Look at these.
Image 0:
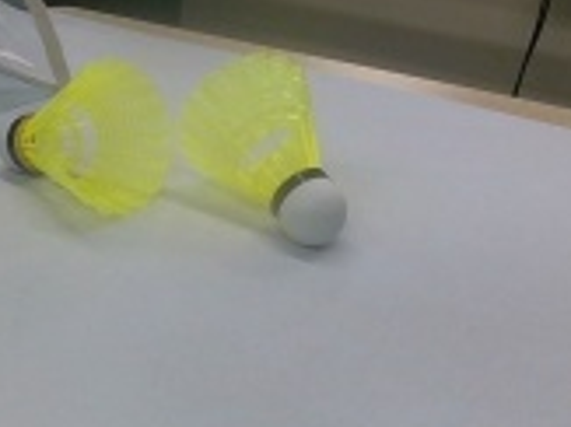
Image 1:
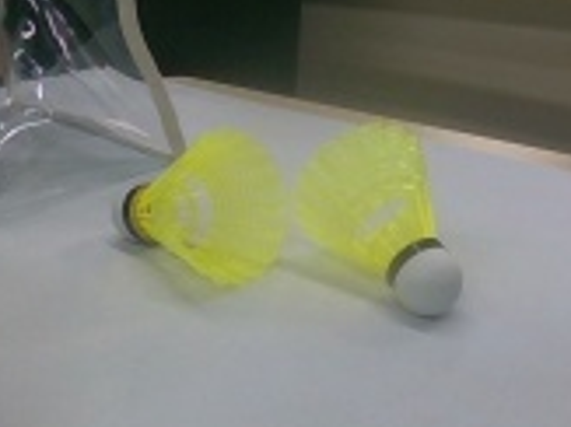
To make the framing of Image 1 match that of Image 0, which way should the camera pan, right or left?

right

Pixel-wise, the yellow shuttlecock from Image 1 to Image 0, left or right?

left

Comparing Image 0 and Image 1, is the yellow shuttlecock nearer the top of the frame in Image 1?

no

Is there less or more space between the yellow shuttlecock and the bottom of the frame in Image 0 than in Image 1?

more

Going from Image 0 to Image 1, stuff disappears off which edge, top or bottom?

bottom

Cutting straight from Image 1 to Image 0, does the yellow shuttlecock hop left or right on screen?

left

